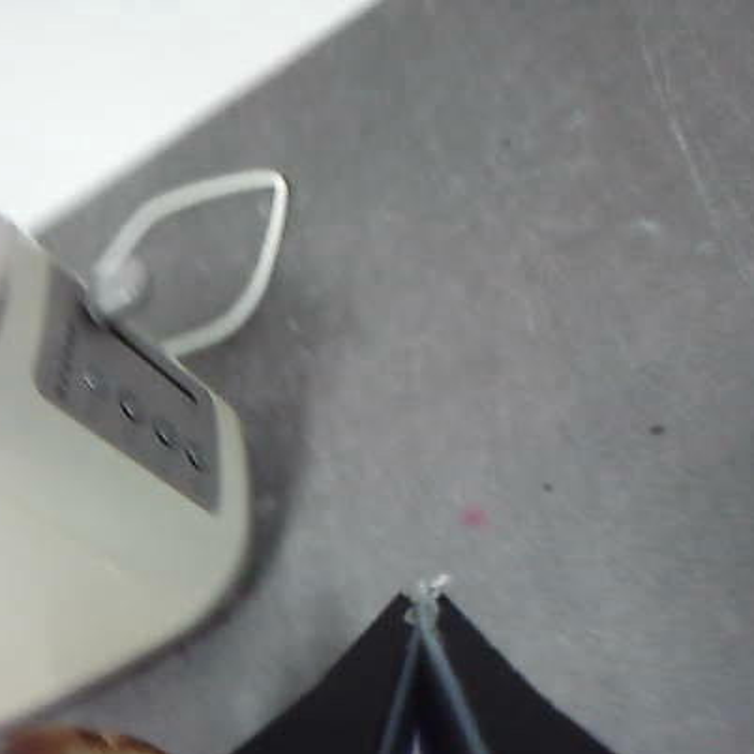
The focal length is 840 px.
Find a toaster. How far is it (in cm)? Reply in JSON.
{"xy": [34, 492], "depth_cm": 31.7}
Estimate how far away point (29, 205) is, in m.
0.780
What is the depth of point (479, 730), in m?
0.088
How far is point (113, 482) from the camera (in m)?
0.343
